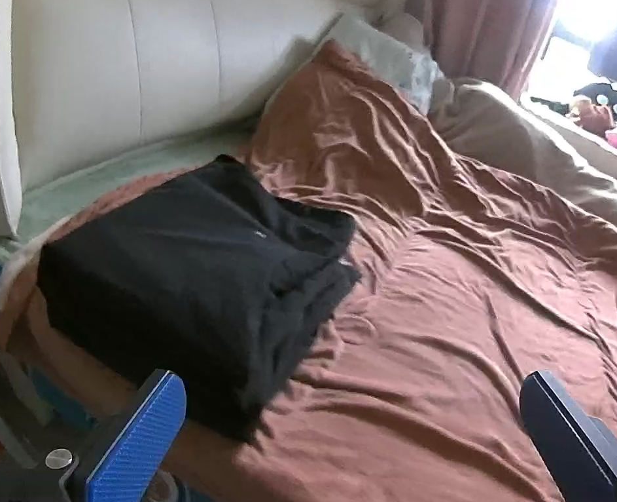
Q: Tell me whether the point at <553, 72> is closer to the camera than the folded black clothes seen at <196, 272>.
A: No.
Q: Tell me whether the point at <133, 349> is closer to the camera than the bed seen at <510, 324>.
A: Yes.
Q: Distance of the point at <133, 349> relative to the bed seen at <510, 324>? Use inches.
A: It's about 20.6 in.
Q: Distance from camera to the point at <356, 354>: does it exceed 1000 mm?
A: No.
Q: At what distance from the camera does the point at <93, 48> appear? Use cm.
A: The depth is 51.4 cm.
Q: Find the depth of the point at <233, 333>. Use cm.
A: Maybe 30.4 cm.
